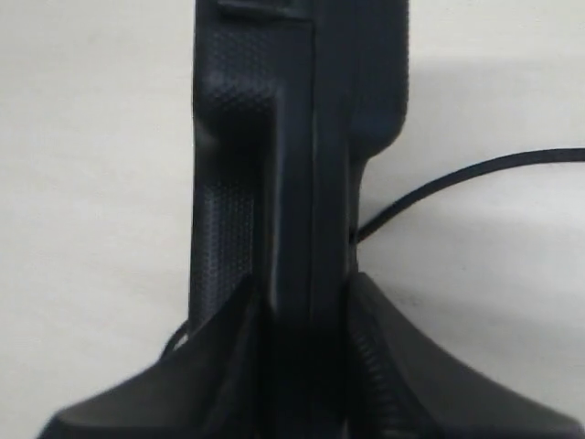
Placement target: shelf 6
**Give me the depth of the point at (253,317). I need it in cm.**
The depth of the point at (253,317) is 9 centimetres.

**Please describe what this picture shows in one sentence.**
The picture shows dark gripper parts with textured areas in the centre, above a pale surface on which a thin black cord curves away to the right.

**What distance is there between the point at (319,417) and the spot located at (292,137)? I need it in cm.**
Between the point at (319,417) and the spot located at (292,137), the distance is 6 centimetres.

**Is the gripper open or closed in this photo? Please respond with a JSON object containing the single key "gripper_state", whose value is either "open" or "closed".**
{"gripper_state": "closed"}

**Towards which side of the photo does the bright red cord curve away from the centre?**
The right, but the cord is black.

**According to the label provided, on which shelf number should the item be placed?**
Shelf 6

